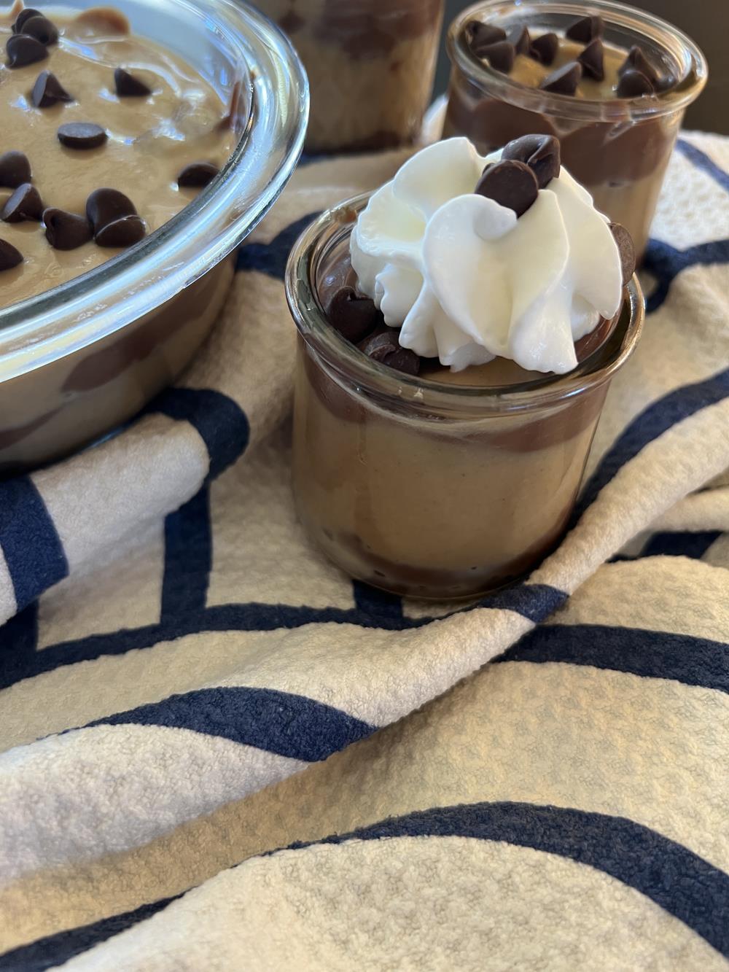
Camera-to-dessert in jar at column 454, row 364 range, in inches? About 11.3 inches.
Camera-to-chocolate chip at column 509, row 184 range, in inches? About 11.1 inches.
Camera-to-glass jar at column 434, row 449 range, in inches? About 11.4 inches.
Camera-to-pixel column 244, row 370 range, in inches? About 13.6 inches.
